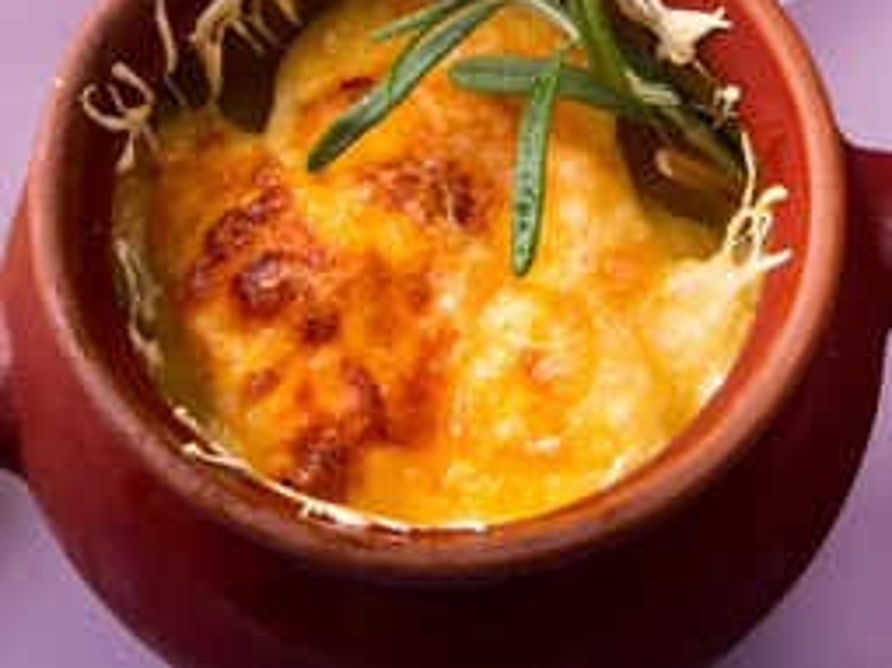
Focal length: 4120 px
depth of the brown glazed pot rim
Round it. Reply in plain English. It's about 19 inches away.
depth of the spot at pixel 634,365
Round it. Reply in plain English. It's about 20 inches away.
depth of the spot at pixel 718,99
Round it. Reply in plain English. It's about 20 inches away.
